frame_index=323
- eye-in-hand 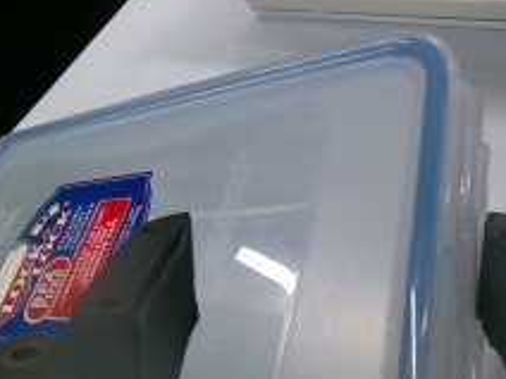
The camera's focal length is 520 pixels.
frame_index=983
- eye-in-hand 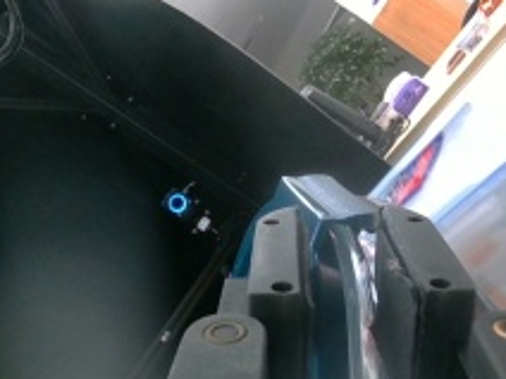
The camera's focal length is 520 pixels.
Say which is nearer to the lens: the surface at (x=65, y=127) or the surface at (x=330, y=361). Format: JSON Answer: {"estimate": "surface at (x=330, y=361)"}
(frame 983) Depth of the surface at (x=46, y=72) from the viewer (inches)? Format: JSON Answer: {"estimate_in": 63.3}
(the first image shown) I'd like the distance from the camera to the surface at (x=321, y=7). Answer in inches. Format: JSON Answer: {"estimate_in": 10.6}
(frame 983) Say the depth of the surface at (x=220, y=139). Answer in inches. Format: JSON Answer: {"estimate_in": 62.0}
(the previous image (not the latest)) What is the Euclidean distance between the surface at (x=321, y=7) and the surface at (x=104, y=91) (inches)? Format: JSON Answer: {"estimate_in": 6.9}
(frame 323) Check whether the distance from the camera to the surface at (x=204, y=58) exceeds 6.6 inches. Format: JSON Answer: {"estimate": true}
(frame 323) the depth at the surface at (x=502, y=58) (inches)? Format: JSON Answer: {"estimate_in": 7.4}
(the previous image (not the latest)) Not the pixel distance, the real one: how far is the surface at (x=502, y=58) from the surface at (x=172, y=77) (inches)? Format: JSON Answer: {"estimate_in": 7.9}
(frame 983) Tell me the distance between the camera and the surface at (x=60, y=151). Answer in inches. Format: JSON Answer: {"estimate_in": 62.7}
